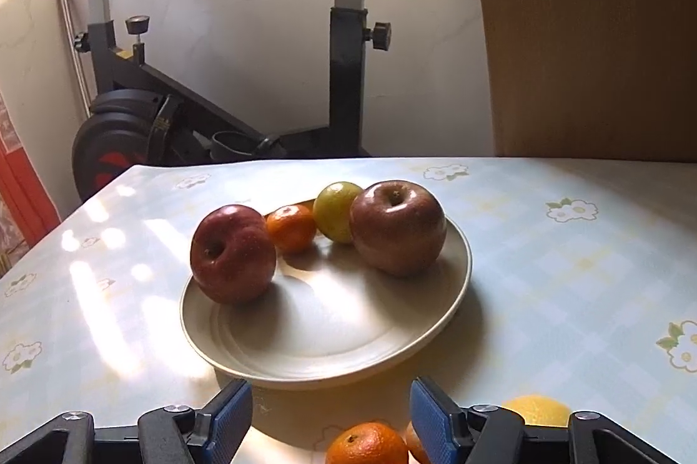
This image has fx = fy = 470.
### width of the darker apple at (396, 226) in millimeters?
63

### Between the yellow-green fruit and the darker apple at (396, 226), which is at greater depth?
yellow-green fruit

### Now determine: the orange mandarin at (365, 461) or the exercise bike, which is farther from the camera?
exercise bike

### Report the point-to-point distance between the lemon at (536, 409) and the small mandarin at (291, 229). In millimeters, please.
233

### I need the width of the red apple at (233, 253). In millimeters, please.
58

